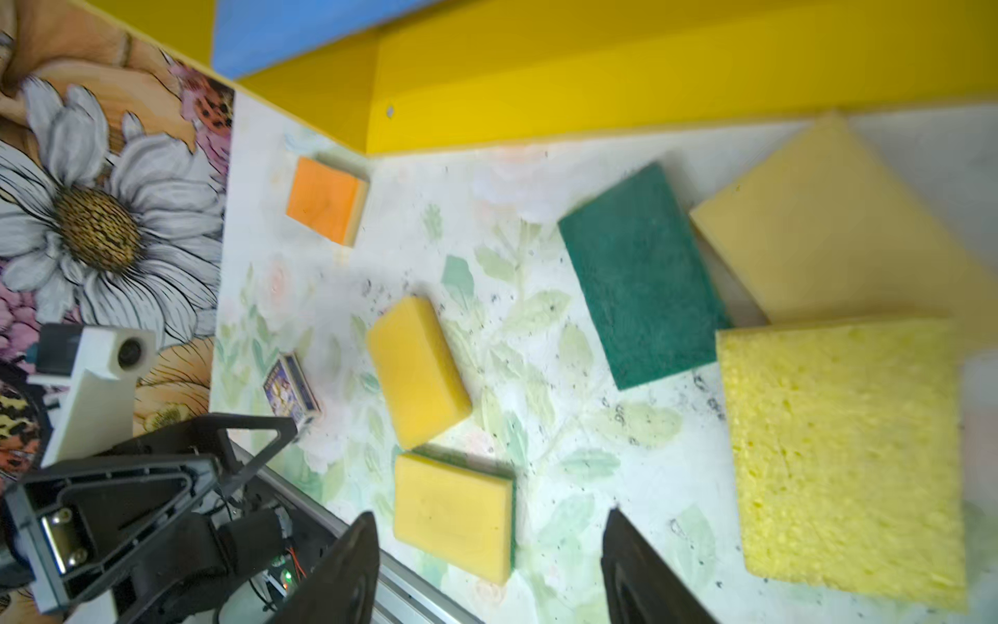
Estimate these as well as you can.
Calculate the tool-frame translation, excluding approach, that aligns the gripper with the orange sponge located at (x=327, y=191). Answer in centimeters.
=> left: 17.2, then up: 4.3
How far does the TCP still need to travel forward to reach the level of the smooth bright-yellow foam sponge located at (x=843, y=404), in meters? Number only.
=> 0.059
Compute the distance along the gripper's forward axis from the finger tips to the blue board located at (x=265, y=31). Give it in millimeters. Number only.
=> 200
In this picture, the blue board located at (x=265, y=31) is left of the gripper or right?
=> left
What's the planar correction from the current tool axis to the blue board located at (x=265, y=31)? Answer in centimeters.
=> left: 13.0, then up: 14.3
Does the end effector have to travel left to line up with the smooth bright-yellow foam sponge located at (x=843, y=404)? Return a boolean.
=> False
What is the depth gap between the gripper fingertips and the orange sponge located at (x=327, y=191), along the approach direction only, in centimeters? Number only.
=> 34.5
